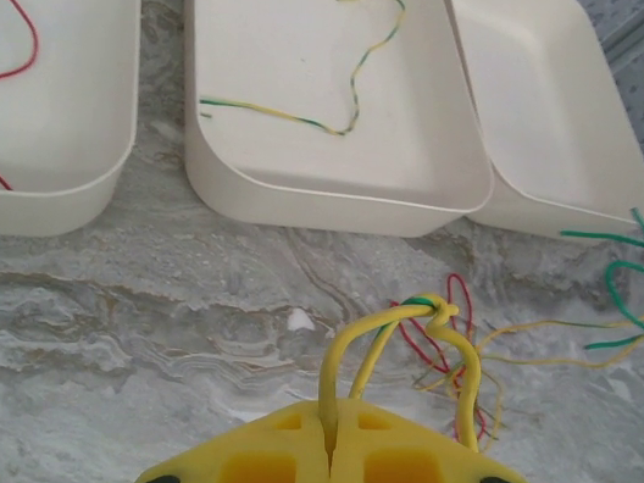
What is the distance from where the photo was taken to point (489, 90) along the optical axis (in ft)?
1.971

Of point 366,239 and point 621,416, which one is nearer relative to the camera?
point 366,239

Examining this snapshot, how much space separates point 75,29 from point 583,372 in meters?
0.554

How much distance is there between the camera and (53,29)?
364 millimetres

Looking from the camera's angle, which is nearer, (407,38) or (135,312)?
(135,312)

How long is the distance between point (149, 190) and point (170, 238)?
0.040 m

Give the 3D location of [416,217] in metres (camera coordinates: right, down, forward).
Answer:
(0.075, -0.019, 0.381)

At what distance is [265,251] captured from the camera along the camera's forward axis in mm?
374

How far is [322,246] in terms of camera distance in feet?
1.310

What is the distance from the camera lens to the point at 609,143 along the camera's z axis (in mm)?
579

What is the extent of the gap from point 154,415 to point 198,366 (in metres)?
0.040

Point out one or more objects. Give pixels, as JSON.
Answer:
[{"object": "red wire", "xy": [14, 72]}, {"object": "yellow cable", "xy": [337, 342]}]

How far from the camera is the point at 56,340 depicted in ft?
0.942

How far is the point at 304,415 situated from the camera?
0.271 feet

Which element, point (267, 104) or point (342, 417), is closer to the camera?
point (342, 417)

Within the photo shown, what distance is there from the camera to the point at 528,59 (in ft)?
2.223

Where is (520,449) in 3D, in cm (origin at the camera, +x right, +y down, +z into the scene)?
(17.0, 17.8, 40.4)

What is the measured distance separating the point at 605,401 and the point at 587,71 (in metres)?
0.414
